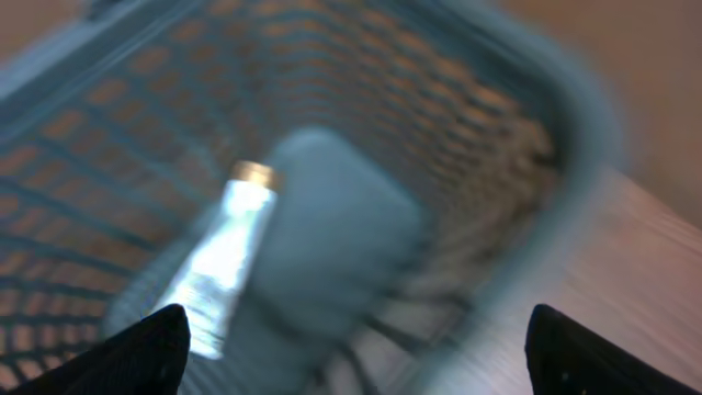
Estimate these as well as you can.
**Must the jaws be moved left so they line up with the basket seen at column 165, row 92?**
yes

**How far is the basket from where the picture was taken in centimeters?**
27.6 cm

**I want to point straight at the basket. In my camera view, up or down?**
up

